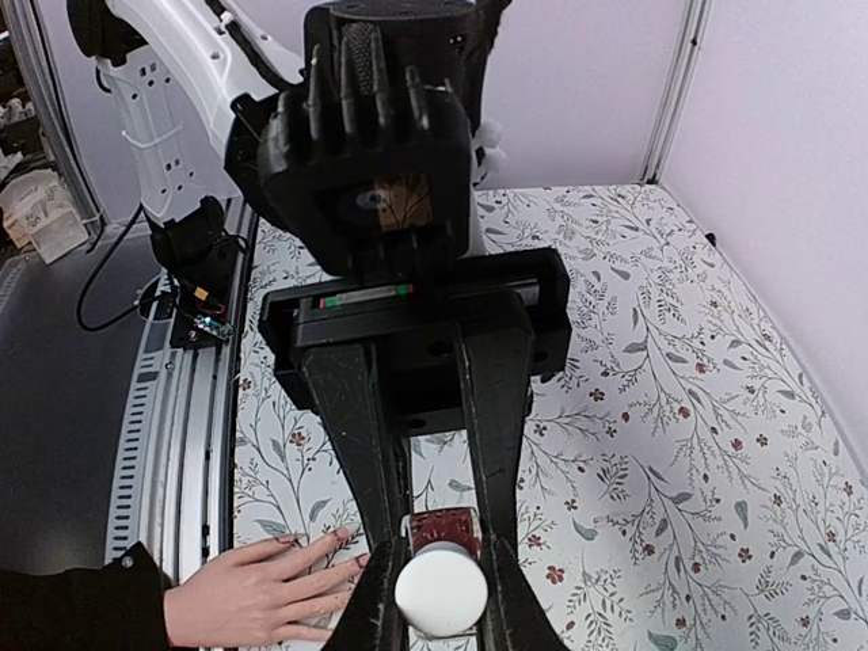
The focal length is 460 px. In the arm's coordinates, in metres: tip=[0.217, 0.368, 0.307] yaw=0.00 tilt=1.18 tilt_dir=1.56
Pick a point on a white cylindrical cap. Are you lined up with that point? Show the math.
White cylindrical cap: at (441, 589)
Spot straight below the gripper: (441, 558)
Gap right in the image ≈ -0.001 m
Gap up in the image ≈ -0.011 m
Image right, in the arm's axes = (cos(yaw), sin(yaw)) = (cos(0.00), sin(0.00)) = (1.000, 0.000)
Image up, in the arm's axes = (-sin(yaw), cos(yaw)) = (0.000, 1.000)
Move = gap right * image right + gap up * image up = -0.001 * (1.000, 0.000) + (-0.011) * (0.000, 1.000) = (-0.001, -0.011) m
Goal = tip + move = (0.217, 0.368) + (-0.001, -0.011) = (0.216, 0.357) m
Distance to move = sqrt((-0.001)^2 + (-0.011)^2) = 0.011 m
Lined up (within 0.02 m)? 0.011 < 0.02, so yes
